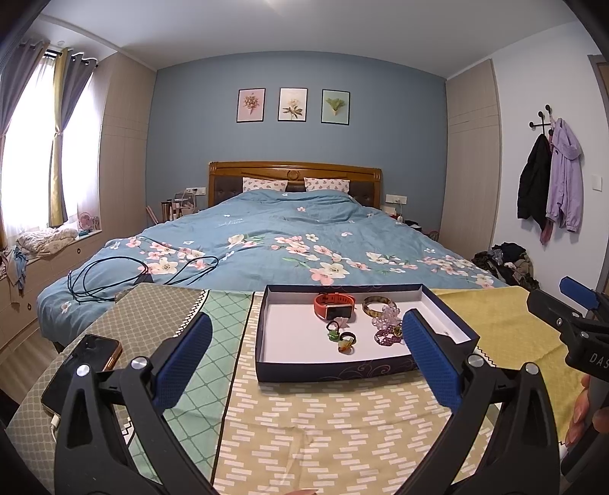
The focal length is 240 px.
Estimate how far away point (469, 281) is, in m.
0.70
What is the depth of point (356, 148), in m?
2.31
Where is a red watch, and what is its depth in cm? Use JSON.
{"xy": [324, 310], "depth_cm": 34.8}
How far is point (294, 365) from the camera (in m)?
0.22
